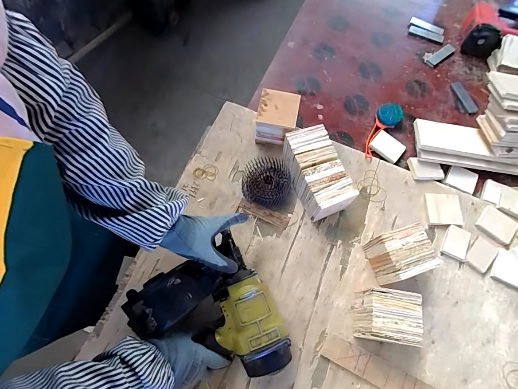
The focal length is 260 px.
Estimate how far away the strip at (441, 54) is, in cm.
79.6
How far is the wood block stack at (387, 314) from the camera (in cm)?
50.8
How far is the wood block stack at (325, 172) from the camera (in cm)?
60.7
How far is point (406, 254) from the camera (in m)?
0.509
